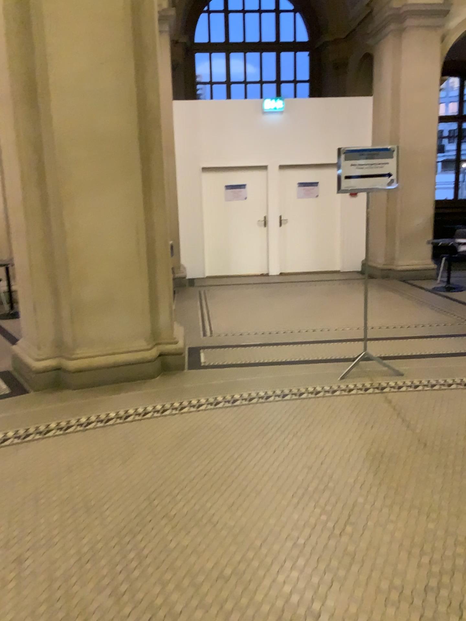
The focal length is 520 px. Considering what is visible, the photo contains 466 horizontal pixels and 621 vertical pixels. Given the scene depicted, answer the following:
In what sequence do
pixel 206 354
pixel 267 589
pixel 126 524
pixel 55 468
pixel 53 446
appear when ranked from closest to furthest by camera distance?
pixel 267 589
pixel 126 524
pixel 55 468
pixel 53 446
pixel 206 354

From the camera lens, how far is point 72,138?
146 inches

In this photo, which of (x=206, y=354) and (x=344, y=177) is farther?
(x=206, y=354)

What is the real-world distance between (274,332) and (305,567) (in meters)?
3.10

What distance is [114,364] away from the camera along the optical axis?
13.3ft

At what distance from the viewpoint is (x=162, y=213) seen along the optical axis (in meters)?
4.21

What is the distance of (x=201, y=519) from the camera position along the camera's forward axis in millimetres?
2281

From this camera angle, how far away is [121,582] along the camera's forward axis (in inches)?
75.2

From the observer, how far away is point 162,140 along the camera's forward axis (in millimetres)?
4078

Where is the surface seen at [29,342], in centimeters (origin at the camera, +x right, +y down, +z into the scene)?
(-160, 30, 407)

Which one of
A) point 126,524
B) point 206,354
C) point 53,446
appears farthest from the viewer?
point 206,354

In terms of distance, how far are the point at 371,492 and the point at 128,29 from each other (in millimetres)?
3453

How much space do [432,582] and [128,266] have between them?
9.70 ft

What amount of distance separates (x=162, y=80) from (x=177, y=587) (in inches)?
137

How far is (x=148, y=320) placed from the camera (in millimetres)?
4211

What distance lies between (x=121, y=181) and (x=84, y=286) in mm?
839

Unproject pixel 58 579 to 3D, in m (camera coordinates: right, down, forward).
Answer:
(-0.65, 1.03, 1.93)

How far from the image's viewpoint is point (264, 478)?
261 centimetres

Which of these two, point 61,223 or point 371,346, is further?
point 371,346

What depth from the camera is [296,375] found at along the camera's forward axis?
4.14 meters

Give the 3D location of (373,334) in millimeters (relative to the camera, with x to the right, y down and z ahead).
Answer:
(1355, 297, 4926)

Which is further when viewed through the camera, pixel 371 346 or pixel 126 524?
pixel 371 346

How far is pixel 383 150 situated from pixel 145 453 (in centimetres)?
275
